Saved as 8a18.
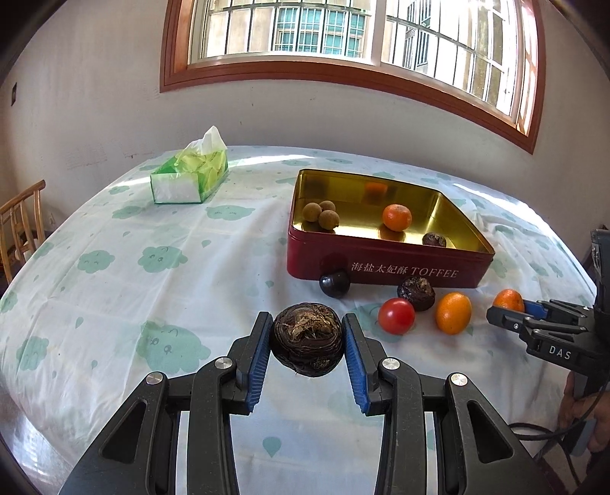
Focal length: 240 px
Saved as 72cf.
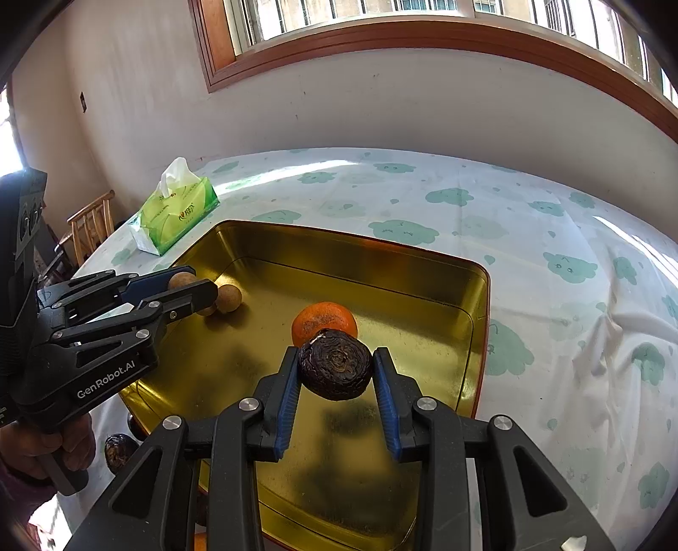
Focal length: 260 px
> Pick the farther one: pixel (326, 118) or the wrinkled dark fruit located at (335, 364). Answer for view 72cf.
pixel (326, 118)
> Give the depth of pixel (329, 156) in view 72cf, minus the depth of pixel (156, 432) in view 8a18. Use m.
0.408
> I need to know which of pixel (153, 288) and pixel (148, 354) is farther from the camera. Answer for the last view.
pixel (153, 288)
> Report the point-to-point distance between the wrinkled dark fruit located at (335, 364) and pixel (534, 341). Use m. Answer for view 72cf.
0.156
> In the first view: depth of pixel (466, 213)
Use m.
0.398
